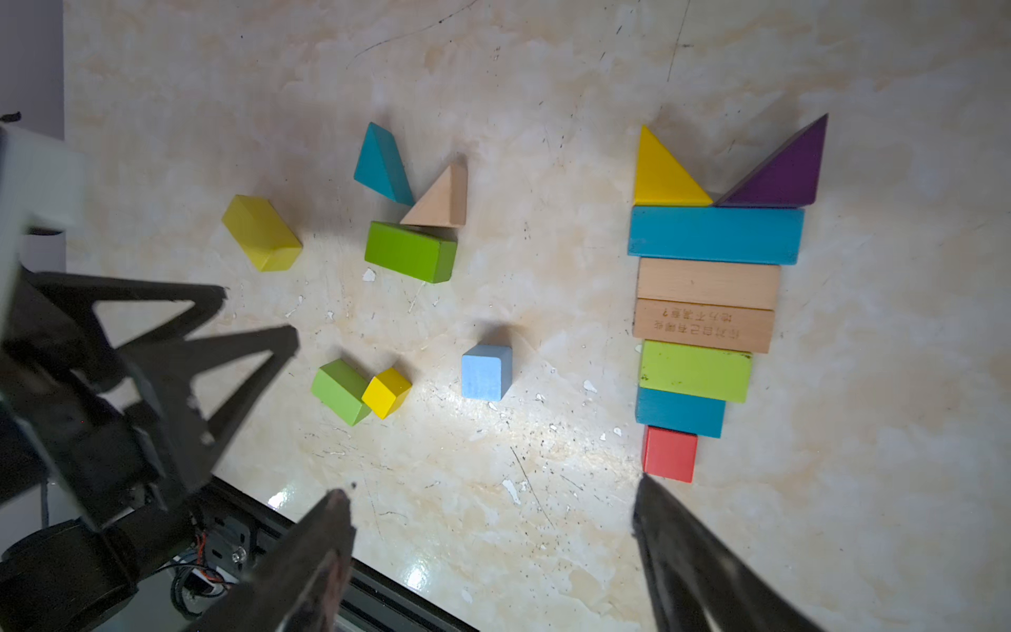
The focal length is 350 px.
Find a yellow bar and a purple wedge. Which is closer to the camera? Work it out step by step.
Yellow bar: pixel (260, 232), depth ≈ 30.0 cm
Purple wedge: pixel (783, 175), depth ≈ 18.7 cm
Compare the depths: 18.7 < 30.0
Closer to the camera: purple wedge
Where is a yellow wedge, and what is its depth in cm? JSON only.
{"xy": [664, 177], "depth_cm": 20.4}
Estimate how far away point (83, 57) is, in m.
0.385
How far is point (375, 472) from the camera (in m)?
0.329
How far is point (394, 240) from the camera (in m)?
0.261
